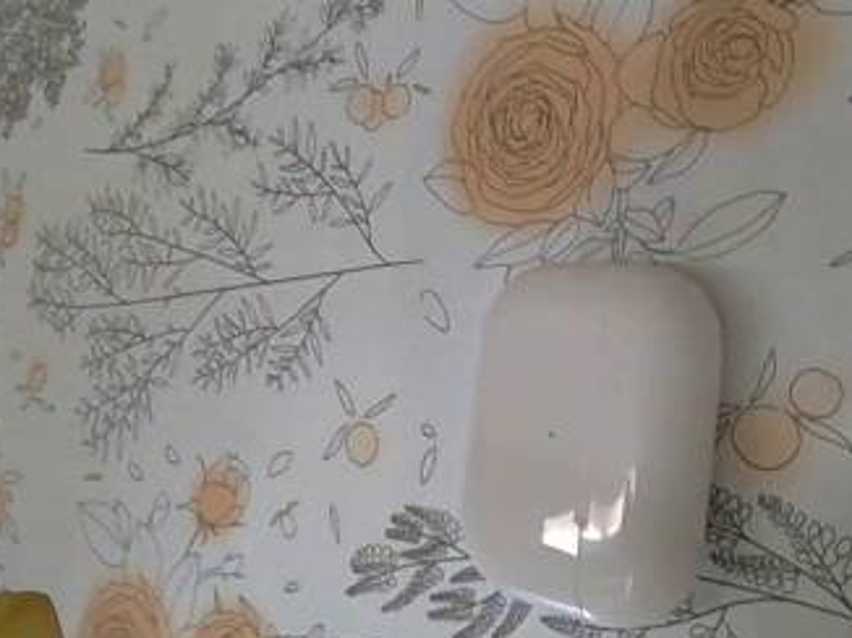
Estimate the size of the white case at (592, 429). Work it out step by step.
Physical size ≈ 5.7 cm
Endpoints: (573, 612), (610, 263)
Size in the image = sqrt((610 - 573)^2 + (612 - 263)^2) = 351 px
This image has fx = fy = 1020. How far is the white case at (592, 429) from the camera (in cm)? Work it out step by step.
Depth = focal length * physical size / size in the image = 1020 * 5.7 / 351 = 16.6 cm
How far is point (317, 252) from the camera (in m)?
0.239
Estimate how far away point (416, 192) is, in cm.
22.3
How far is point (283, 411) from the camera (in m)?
0.238
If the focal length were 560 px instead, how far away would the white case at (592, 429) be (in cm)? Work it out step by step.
Depth = focal length * physical size / size in the image = 560 * 5.7 / 351 = 9.1 cm
